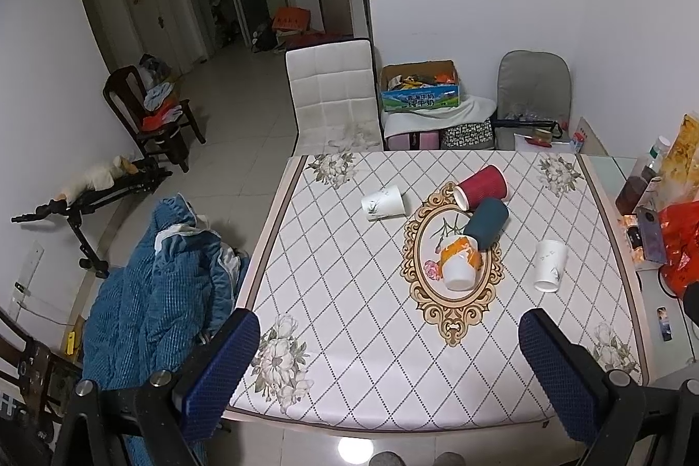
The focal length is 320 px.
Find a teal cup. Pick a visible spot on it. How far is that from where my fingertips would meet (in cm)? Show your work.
Where the fingertips would meet: pixel (390, 300), depth ≈ 13.1 cm
Teal cup: pixel (486, 223), depth ≈ 65.1 cm
Ahead = object depth − fingertip depth = 65.1 − 13.1 = 52.0 cm
Right of the fingertips ≈ 20.3 cm
Down from the fingertips ≈ -2.4 cm
Distance = √(ahead² + right² + down²) = √(52.0² + 20.3² + (-2.4)²) = 55.9 cm
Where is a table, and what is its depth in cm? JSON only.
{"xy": [365, 394], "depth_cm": 49.8}
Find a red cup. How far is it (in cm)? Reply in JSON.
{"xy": [482, 186], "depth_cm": 70.7}
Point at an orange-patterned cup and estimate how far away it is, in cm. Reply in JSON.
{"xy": [459, 263], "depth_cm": 58.6}
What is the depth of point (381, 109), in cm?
146.9
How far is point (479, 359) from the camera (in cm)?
52.7
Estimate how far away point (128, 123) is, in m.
1.75
